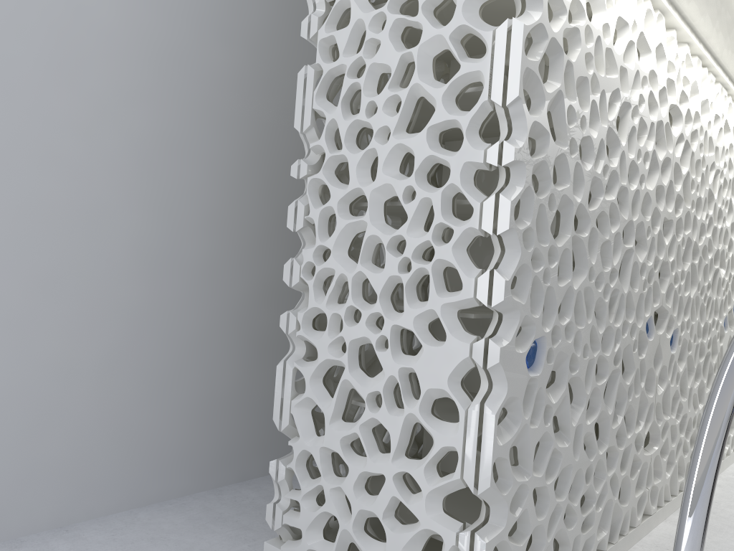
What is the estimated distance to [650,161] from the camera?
3715 millimetres

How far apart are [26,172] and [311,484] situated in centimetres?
213

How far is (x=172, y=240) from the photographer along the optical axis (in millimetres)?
3890

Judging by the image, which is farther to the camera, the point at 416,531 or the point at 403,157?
the point at 403,157

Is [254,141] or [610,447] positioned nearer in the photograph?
[610,447]

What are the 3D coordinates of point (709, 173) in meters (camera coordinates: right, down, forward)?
(2.50, -0.74, 4.64)

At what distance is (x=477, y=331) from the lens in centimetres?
356

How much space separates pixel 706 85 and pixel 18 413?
15.8 feet

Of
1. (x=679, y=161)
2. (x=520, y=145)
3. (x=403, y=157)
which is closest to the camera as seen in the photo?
(x=520, y=145)

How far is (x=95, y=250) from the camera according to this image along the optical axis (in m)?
3.53

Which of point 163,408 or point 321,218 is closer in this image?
point 321,218

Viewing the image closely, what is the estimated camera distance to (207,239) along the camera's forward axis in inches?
161

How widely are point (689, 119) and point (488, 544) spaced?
3.21 m

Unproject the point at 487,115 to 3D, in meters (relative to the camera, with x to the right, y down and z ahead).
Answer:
(0.48, -0.65, 2.56)

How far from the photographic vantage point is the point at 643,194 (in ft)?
11.7

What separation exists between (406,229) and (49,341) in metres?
2.03

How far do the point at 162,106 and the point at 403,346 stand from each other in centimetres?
214

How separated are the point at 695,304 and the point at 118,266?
3.97 meters

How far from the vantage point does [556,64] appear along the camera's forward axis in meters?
2.71

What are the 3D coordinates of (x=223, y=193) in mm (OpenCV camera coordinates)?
(-939, -536, 4154)

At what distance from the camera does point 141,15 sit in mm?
3659

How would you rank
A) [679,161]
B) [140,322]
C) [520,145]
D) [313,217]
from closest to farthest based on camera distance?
[520,145] < [313,217] < [140,322] < [679,161]

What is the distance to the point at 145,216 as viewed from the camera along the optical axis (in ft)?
12.3
